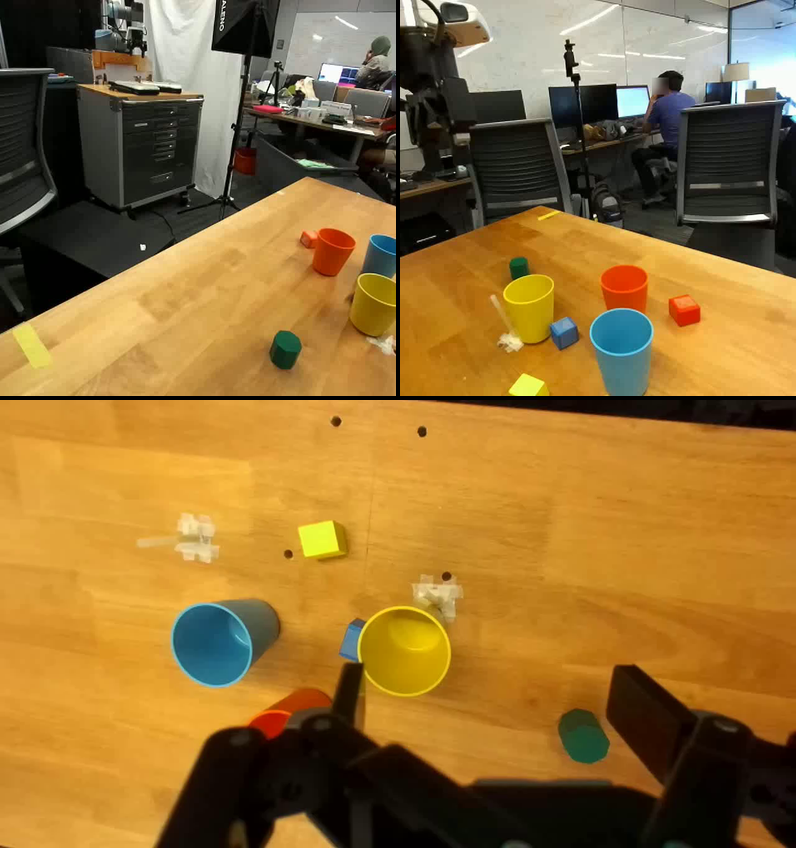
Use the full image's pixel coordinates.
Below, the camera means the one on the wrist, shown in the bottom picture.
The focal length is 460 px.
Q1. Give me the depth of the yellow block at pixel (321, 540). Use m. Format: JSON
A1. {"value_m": 0.419}

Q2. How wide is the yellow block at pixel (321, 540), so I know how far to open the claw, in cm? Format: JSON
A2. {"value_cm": 4.3}

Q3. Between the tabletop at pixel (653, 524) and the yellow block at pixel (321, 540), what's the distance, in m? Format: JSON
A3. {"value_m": 0.293}

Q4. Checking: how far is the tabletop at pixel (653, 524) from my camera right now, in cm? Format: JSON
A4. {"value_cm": 39.5}

